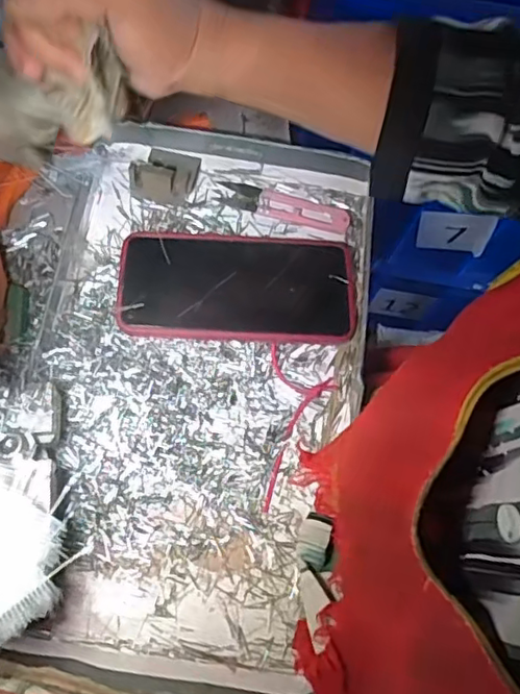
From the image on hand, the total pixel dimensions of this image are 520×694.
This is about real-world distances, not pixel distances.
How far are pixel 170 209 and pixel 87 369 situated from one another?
14.0 cm

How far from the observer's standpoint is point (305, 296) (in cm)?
42.5

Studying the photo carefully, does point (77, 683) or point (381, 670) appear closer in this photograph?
point (381, 670)

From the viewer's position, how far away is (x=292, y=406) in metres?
0.412

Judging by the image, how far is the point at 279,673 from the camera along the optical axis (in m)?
0.353

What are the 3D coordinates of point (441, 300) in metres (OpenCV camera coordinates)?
(0.309, -0.079, 1.060)

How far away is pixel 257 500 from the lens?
388mm

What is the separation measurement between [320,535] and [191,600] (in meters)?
0.101

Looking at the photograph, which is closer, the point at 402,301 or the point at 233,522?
the point at 233,522

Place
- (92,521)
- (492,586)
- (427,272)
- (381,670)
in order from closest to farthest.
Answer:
1. (492,586)
2. (381,670)
3. (92,521)
4. (427,272)

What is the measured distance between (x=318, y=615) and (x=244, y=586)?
3.07 inches

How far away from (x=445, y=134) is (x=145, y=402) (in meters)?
0.235

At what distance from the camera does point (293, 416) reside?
0.411m

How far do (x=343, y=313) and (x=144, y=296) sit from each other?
0.444ft

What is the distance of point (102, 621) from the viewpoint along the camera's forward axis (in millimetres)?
353

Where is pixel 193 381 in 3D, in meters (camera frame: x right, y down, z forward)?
(-0.044, 0.023, 0.408)

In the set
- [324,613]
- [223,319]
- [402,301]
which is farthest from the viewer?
[402,301]

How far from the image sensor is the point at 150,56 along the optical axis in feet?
0.924

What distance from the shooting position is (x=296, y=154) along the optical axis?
462 millimetres

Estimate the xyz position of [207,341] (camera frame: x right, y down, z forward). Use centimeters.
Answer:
(-3.6, -0.4, 41.9)

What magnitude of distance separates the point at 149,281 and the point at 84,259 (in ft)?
0.183

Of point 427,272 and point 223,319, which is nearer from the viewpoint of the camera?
point 223,319

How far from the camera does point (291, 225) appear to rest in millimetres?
463
